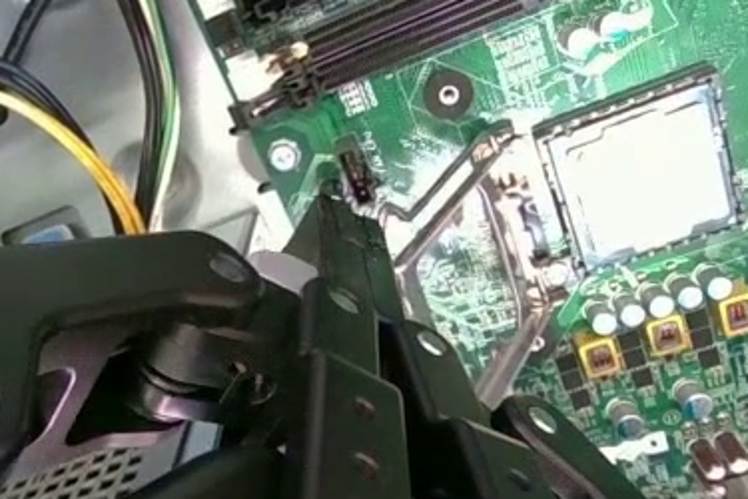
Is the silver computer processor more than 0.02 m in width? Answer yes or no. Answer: Yes
